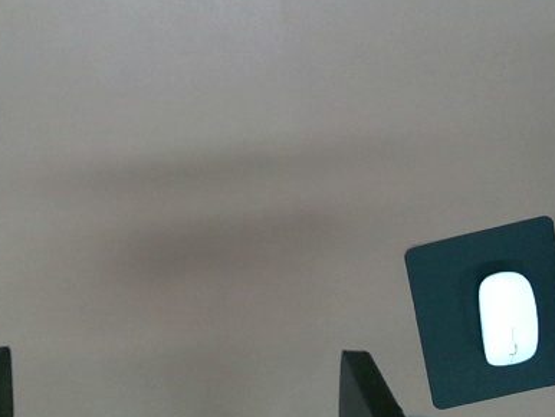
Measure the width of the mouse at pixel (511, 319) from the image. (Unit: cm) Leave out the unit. 6.0
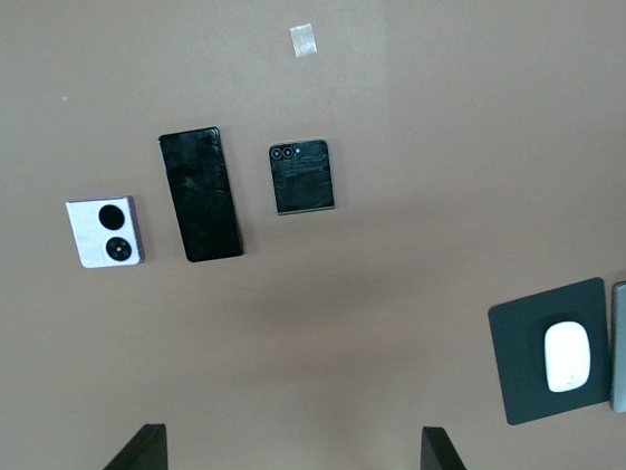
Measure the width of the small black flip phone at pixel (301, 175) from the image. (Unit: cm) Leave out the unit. 7.0
